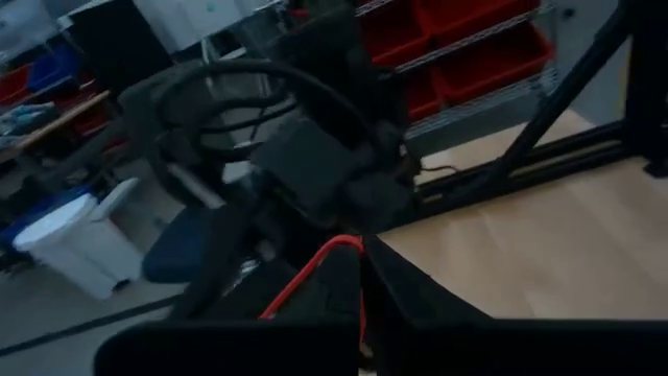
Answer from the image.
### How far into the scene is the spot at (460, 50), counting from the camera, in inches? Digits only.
70.2

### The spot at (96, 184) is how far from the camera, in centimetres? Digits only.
315.0

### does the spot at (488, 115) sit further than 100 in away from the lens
No.

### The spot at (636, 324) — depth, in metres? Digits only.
0.036

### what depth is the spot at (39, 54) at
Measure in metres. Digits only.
3.747

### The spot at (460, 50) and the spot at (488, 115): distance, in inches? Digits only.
15.3

